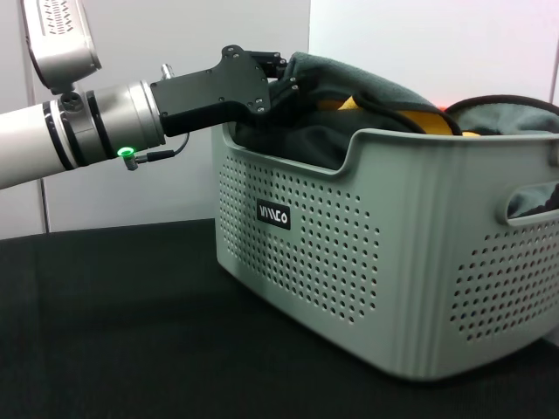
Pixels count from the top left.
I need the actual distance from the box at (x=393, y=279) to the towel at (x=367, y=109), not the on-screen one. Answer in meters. 0.149
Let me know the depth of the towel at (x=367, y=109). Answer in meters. 0.452
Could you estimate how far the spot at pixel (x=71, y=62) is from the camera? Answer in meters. 0.363
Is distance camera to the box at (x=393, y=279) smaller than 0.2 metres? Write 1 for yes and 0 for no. 0
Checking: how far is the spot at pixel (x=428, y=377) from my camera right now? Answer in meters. 0.414
